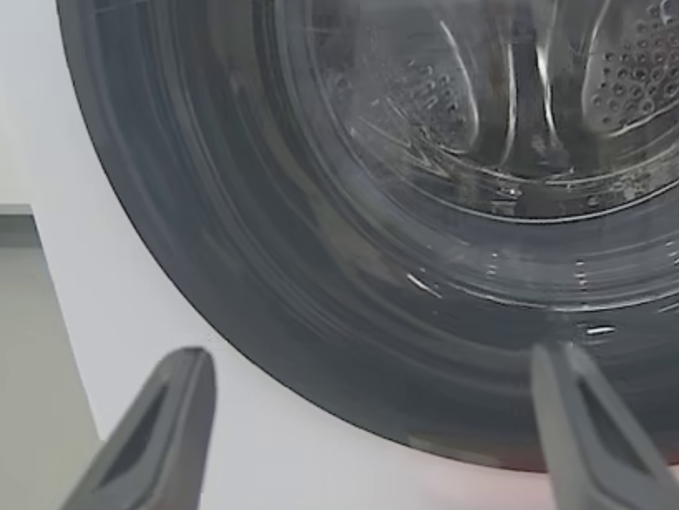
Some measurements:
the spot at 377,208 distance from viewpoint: 434 mm
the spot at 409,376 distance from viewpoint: 437 mm
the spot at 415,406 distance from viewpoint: 439 mm
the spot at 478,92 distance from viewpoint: 423 mm
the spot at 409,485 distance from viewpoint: 497 mm
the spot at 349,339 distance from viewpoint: 438 mm
